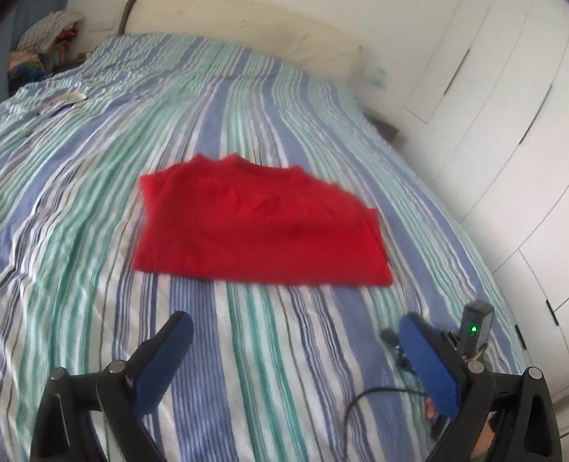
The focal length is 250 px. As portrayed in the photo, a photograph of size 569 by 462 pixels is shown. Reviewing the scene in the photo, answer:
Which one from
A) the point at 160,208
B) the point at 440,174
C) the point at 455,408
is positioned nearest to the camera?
the point at 455,408

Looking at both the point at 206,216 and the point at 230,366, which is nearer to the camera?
the point at 230,366

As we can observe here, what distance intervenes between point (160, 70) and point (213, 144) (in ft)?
2.68

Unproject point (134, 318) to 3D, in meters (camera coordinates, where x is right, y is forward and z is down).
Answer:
(-0.148, 0.196, 0.083)

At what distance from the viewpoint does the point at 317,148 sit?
0.60 m

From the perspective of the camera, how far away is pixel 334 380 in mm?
222

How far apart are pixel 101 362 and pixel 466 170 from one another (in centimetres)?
168.6

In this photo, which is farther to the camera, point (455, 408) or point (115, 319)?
point (115, 319)

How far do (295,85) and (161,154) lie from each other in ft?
3.46

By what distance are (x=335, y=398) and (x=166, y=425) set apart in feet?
0.55

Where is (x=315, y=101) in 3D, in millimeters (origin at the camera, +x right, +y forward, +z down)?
(147, 1101, -648)

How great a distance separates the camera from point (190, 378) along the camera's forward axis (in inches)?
7.11

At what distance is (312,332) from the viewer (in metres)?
0.26

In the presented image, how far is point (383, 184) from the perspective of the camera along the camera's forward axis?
1.941 feet

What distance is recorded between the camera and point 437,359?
0.211ft

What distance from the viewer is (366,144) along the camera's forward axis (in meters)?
0.82

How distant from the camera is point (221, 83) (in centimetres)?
91.2

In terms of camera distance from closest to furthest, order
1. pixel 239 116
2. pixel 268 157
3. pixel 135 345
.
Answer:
pixel 135 345 → pixel 268 157 → pixel 239 116

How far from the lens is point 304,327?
10.26 inches

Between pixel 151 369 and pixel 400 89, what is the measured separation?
2.20 metres

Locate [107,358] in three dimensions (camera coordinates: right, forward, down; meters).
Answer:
(-0.162, 0.155, 0.112)

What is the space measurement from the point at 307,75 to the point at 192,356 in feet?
5.00

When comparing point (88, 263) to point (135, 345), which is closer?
point (135, 345)
